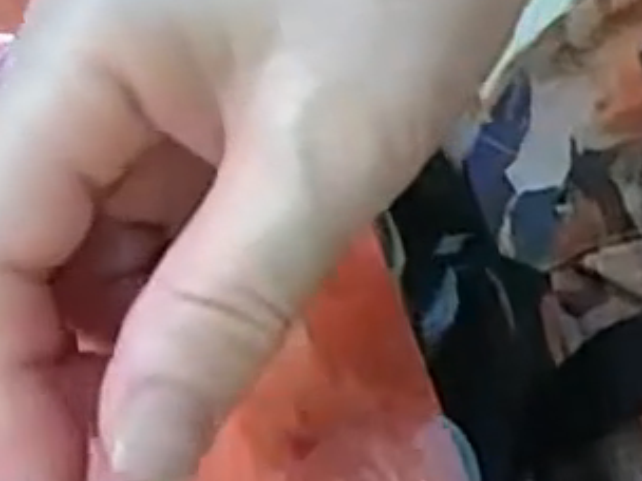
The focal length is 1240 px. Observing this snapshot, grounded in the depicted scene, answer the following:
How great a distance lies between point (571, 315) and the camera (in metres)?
0.367

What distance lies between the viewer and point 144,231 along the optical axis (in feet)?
0.760

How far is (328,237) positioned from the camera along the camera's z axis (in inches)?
7.41

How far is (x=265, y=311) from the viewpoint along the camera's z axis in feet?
0.614

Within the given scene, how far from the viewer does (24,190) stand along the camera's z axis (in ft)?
0.614

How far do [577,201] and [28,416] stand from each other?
0.206m

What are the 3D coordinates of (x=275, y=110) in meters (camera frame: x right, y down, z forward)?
(-0.007, -0.020, 0.186)

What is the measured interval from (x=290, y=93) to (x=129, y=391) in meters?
0.050

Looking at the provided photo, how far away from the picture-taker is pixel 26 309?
19.3 centimetres

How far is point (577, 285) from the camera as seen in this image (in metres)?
0.364

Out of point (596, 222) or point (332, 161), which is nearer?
point (332, 161)

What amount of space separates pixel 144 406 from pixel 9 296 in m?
0.028

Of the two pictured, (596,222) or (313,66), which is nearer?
(313,66)

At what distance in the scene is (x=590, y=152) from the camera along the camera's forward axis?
35.4cm

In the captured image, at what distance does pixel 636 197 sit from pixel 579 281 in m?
0.033

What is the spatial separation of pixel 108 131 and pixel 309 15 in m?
0.036

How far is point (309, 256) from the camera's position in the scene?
18.7 centimetres

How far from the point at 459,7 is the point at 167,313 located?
6.5cm

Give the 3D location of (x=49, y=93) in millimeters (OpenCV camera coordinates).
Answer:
(-40, -22, 185)

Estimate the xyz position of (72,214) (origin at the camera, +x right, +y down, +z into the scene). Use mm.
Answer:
(-39, -4, 194)
